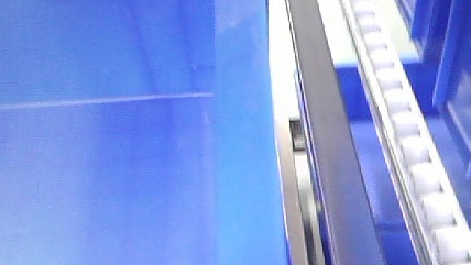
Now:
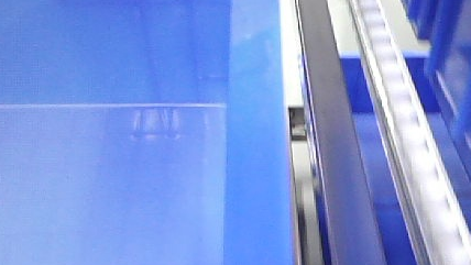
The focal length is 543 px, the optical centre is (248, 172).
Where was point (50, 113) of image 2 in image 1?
[45, 115]
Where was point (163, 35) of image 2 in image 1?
[153, 30]
